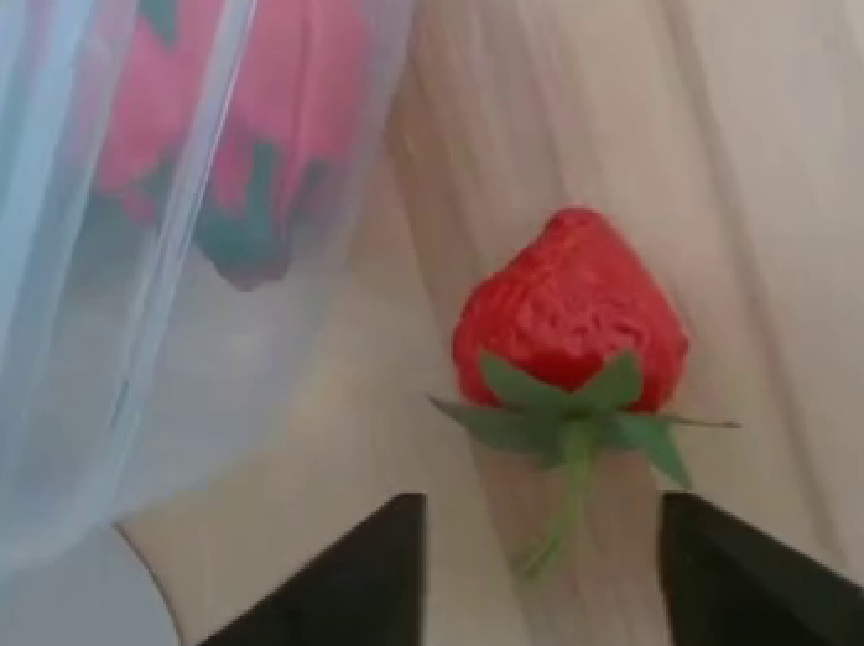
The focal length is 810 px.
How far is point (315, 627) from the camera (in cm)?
6.8
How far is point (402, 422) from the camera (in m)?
0.144
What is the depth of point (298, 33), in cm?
10.5
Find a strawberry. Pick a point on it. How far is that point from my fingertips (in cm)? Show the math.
Where the fingertips would meet: at (557, 523), depth ≈ 10.9 cm
Strawberry: at (570, 340), depth ≈ 10.4 cm
Forward = object depth - fingertip depth = 10.4 - 10.9 = -0.5 cm
Right of the fingertips ≈ 0.1 cm
Down from the fingertips ≈ -2.4 cm
Total distance = sqrt(forward^2 + right^2 + down^2) = sqrt((-0.5)^2 + 0.1^2 + (-2.4)^2) = 2.5 cm
